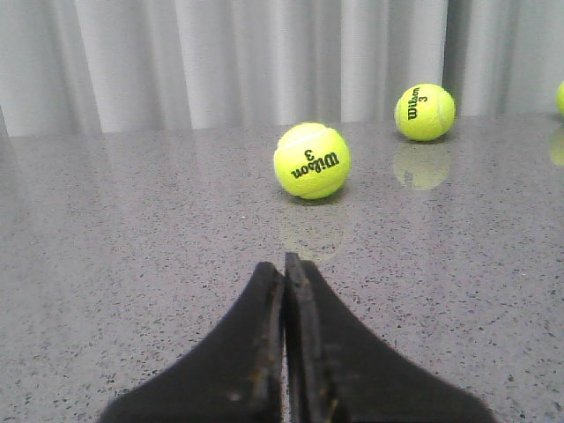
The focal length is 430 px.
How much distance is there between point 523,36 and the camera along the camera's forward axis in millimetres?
604

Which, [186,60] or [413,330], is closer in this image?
[413,330]

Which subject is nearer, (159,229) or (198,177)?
(159,229)

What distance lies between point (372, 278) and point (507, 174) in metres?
0.225

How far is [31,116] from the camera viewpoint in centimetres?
66.0

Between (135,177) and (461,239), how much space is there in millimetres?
338

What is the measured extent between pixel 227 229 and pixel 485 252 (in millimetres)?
188

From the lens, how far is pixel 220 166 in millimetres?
494

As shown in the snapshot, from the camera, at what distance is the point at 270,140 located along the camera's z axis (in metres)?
0.586

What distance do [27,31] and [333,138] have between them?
1.642 feet

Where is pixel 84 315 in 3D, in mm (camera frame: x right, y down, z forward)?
(-117, 72, 259)

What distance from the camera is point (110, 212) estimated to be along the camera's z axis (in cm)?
39.5

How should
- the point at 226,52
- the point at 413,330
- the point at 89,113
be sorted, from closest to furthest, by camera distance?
the point at 413,330 < the point at 226,52 < the point at 89,113

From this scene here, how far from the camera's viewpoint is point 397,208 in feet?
1.194

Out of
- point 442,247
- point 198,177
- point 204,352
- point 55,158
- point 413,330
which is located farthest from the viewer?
point 55,158

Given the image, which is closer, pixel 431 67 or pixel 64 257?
pixel 64 257

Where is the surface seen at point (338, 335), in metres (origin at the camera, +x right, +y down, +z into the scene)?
(0.010, 0.025, 0.076)

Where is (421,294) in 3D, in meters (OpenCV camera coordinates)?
(0.081, 0.059, 0.255)

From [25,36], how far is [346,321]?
69.4 centimetres

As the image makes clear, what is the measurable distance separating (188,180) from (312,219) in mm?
166

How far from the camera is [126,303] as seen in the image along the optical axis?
0.873ft

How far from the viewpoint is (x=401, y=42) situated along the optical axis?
1.986 feet

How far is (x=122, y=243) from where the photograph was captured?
1.110 ft
